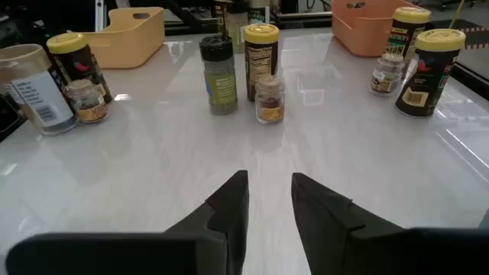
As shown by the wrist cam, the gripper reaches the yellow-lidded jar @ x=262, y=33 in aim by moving up.
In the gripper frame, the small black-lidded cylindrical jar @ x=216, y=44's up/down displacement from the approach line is 2.3 in up.
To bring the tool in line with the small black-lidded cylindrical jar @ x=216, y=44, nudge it left.
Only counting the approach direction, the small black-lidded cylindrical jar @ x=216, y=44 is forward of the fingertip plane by 9.8 in.
